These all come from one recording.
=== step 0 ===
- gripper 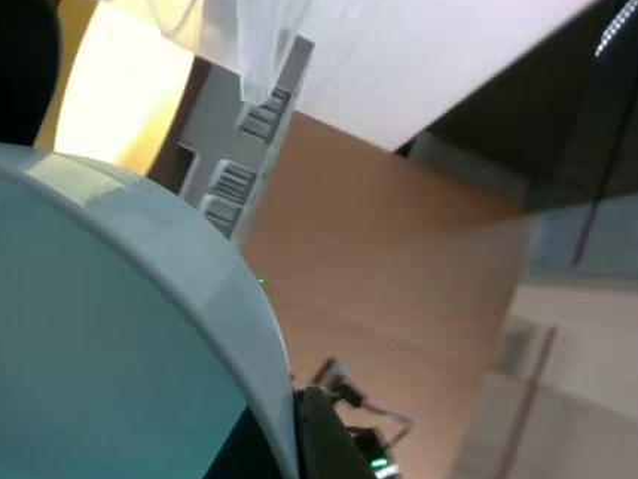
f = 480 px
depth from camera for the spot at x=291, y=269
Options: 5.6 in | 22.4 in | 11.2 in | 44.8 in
44.8 in
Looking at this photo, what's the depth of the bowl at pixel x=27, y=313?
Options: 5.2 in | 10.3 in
5.2 in
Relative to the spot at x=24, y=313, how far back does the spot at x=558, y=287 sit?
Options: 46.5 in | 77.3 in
77.3 in
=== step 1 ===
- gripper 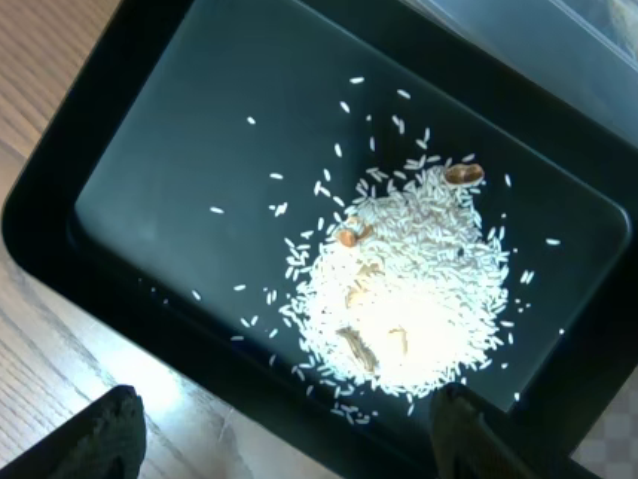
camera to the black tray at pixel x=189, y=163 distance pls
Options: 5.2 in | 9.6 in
9.6 in
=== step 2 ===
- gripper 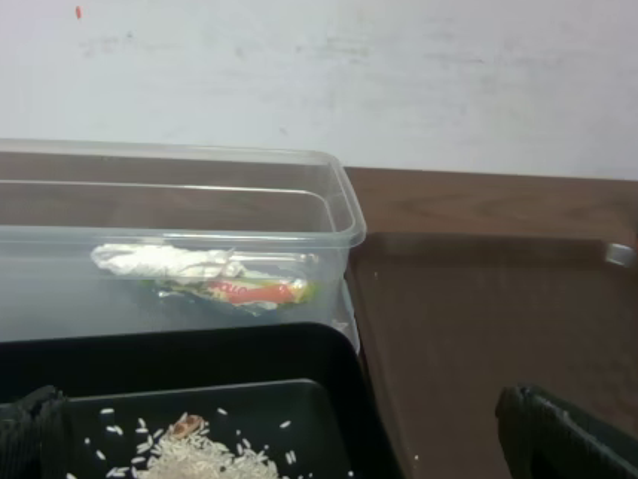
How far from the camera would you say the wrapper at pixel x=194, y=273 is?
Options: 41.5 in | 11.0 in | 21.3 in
11.0 in
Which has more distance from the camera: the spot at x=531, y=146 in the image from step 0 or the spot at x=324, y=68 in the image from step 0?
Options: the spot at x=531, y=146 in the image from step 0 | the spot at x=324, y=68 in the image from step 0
the spot at x=531, y=146 in the image from step 0
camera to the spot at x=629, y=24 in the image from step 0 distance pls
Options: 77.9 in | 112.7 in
77.9 in
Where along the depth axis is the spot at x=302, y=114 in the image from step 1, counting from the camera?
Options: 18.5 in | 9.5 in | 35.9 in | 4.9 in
9.5 in
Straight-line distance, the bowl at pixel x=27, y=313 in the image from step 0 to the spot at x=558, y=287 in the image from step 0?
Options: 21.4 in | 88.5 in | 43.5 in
88.5 in
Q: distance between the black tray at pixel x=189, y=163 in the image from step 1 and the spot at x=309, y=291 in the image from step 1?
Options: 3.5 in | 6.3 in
3.5 in
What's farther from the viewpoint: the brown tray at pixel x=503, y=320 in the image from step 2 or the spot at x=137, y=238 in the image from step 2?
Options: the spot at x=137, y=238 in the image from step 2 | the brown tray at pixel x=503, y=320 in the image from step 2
the brown tray at pixel x=503, y=320 in the image from step 2
